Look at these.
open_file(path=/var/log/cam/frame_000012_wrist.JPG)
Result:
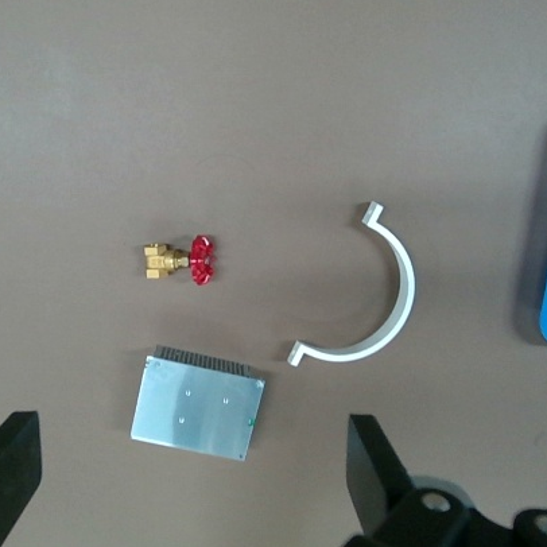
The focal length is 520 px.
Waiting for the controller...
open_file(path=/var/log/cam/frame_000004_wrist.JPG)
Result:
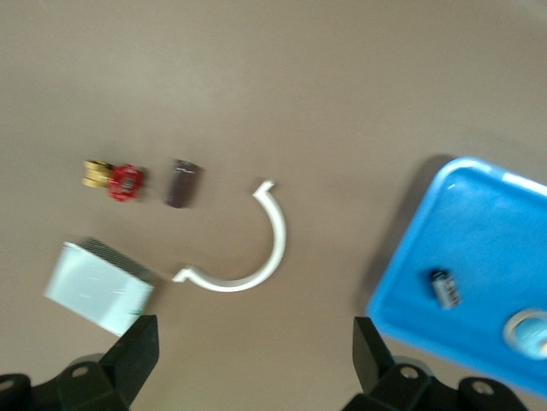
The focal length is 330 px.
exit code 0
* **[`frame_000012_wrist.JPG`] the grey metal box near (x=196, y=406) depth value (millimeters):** 566
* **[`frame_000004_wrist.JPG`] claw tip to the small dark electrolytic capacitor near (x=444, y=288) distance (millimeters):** 377
